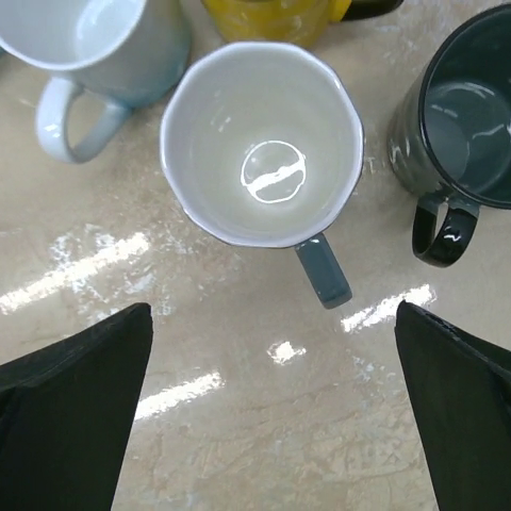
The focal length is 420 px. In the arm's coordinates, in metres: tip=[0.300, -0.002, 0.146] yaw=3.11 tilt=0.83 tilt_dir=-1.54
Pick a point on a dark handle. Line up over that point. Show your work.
Dark handle: pixel (316, 256)
Where the gripper would land: (289, 278)
Error right in the image: about 0.016 m
Error up in the image: about 0.019 m
Image right, in the arm's axes = (cos(yaw), sin(yaw)) = (cos(3.11), sin(3.11)) = (-1.000, 0.032)
Image up, in the arm's axes = (-sin(yaw), cos(yaw)) = (-0.032, -1.000)
Move = error right * image right + error up * image up = 0.016 * (-1.000, 0.032) + 0.019 * (-0.032, -1.000) = (-0.017, -0.018) m
Target = tip + move = (0.300, -0.002) + (-0.017, -0.018) = (0.283, -0.020) m
Length of the move = sqrt((-0.017)^2 + (-0.018)^2) = 0.025 m
Lined up already (within 0.02 m)? 0.025 >= 0.02, so no
